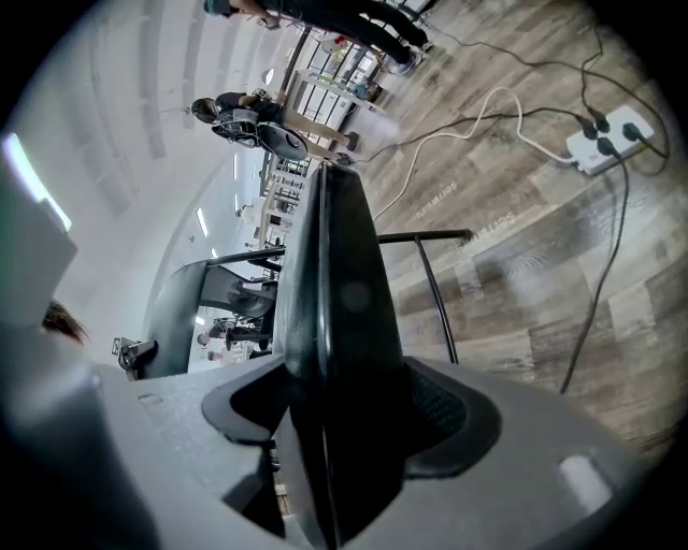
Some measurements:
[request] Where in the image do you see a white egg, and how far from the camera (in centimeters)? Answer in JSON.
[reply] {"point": null, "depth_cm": null}
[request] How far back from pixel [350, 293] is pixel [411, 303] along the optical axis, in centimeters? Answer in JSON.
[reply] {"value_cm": 41.5}
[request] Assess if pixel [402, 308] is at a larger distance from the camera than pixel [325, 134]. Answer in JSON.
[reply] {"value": false}
